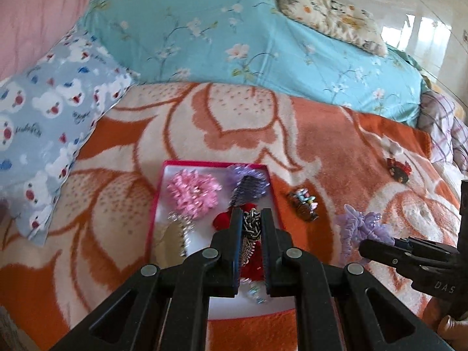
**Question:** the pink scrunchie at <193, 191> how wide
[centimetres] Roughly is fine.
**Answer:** 9 centimetres wide.

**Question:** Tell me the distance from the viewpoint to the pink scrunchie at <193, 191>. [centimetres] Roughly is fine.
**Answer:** 33 centimetres, roughly.

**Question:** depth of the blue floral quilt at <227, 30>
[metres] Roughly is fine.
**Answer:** That's 0.47 metres.

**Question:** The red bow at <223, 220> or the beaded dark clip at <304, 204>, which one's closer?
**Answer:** Pretty sure it's the red bow.

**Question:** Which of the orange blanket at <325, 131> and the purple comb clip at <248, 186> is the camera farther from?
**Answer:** It would be the orange blanket.

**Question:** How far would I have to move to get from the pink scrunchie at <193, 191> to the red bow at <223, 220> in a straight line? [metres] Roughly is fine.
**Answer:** It's about 0.07 metres.

